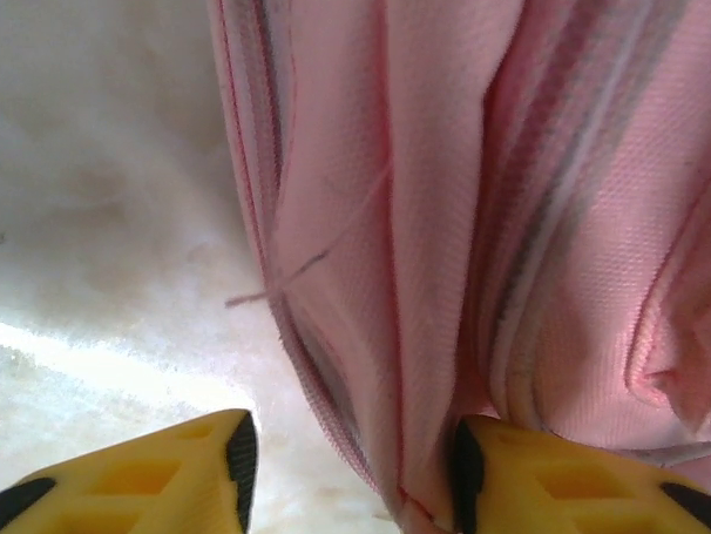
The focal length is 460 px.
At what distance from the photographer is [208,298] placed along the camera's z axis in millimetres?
136

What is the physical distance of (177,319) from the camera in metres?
0.133

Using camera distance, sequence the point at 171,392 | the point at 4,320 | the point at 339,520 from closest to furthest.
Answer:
the point at 4,320, the point at 171,392, the point at 339,520

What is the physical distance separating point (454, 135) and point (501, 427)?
0.169 feet

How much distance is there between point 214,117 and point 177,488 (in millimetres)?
94

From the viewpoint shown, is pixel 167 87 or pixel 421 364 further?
pixel 167 87

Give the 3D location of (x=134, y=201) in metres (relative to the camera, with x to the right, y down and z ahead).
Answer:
(-0.058, -0.017, 0.120)

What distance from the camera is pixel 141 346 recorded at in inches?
5.13

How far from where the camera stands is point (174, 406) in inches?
5.50

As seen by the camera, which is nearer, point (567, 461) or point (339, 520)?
point (567, 461)

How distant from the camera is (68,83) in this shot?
106mm

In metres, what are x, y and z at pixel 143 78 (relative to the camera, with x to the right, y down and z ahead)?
(-0.052, -0.047, 0.113)

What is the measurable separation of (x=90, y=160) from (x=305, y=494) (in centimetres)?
13.5

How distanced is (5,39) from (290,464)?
5.82 inches

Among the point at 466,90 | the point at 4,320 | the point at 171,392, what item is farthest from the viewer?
the point at 171,392

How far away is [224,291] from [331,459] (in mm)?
81

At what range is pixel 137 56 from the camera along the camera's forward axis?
111 millimetres

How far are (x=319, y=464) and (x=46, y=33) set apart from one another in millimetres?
155

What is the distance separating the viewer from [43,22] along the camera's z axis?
10.1cm

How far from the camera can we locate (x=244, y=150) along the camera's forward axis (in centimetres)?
12.3

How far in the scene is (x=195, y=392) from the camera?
0.142 metres

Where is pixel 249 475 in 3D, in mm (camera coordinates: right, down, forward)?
(-22, 43, 94)
